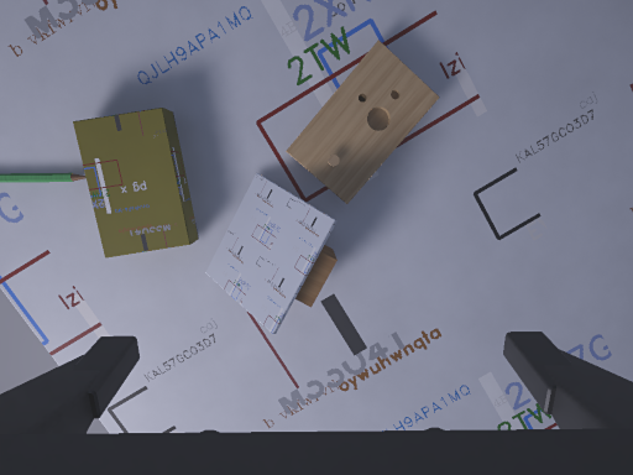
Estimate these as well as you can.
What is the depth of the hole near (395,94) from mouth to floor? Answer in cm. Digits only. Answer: 0.5
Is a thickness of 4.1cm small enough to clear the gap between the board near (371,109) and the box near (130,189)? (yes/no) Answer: yes
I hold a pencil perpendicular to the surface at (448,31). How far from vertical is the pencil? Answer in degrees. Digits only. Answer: 0
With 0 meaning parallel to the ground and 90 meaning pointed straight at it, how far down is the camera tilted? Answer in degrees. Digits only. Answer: 81
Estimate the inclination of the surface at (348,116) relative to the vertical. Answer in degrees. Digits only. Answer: 90
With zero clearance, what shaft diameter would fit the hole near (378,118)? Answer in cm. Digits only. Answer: 2.0
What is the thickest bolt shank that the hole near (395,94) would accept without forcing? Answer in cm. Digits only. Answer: 0.8
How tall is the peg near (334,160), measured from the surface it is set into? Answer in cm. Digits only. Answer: 0.6
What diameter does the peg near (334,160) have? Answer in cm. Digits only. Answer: 0.9
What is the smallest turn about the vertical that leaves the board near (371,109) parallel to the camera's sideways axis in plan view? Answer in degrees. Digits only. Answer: 49
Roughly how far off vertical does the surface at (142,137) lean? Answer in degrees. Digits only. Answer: 90
